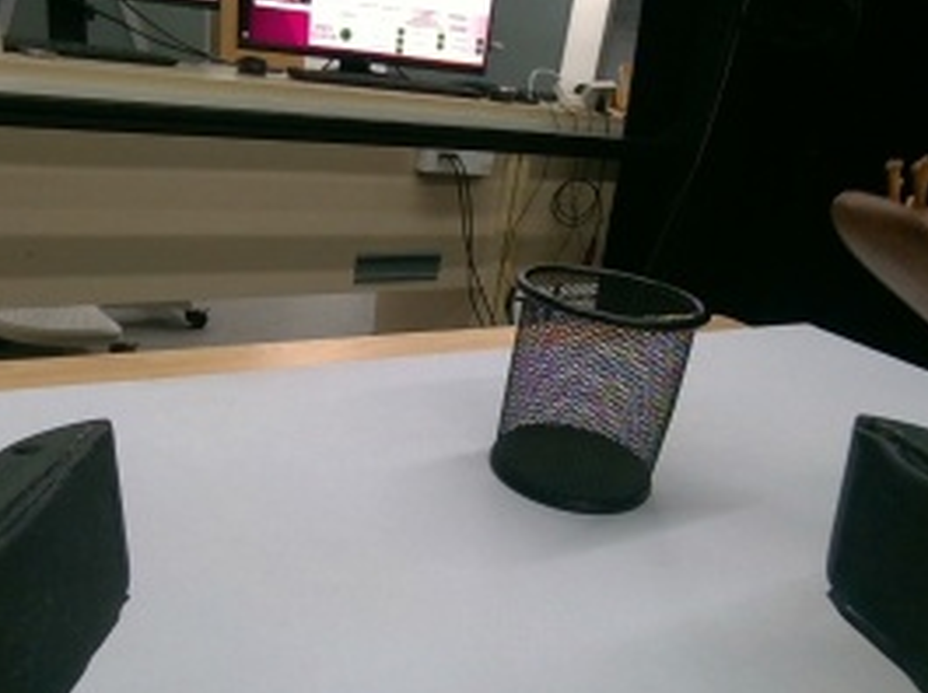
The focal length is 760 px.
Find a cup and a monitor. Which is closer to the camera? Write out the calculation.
Cup: pixel (607, 327), depth ≈ 32.3 cm
Monitor: pixel (393, 26), depth ≈ 175.1 cm
Compare the depths: 32.3 < 175.1
Closer: cup
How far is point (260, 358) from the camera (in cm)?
55.0
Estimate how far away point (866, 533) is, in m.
0.09
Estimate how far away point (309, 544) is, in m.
0.32
